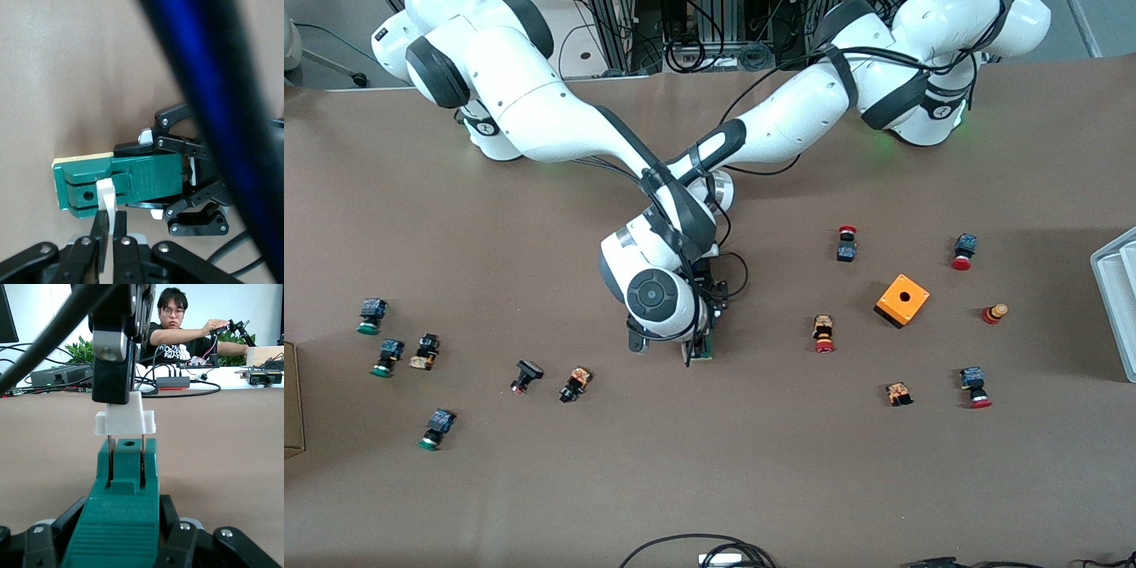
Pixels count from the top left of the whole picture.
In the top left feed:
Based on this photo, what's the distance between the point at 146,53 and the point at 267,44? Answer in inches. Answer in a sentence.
In the real scene, the point at 146,53 and the point at 267,44 are separated by 5.0 inches, point to point.

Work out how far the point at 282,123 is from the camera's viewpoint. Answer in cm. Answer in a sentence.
The depth of the point at 282,123 is 19.8 centimetres.

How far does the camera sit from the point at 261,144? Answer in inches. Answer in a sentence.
Along the camera's viewing axis, the point at 261,144 is 6.8 inches out.

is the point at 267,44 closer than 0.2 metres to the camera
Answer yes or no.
no

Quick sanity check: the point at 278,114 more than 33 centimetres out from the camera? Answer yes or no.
no

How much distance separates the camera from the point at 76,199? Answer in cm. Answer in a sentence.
Seen from the camera, the point at 76,199 lies at a depth of 18.3 centimetres.

